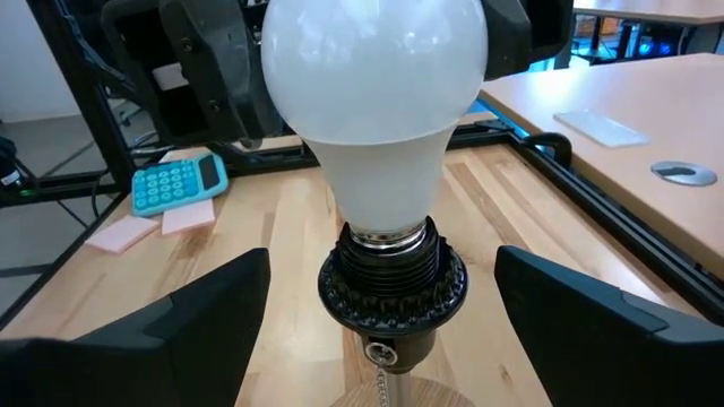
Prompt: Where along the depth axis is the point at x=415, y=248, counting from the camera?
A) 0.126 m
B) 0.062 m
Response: A) 0.126 m

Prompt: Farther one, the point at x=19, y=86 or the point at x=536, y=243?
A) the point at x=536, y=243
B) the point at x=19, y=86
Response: B) the point at x=19, y=86

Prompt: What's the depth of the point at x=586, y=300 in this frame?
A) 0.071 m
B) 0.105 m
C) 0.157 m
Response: A) 0.071 m

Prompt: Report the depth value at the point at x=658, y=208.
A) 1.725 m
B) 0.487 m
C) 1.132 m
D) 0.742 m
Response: B) 0.487 m

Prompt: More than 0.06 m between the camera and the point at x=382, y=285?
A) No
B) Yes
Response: B) Yes

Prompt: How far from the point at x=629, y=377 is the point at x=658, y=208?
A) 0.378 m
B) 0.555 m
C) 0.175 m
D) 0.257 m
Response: B) 0.555 m

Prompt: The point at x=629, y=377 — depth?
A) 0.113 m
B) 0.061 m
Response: B) 0.061 m

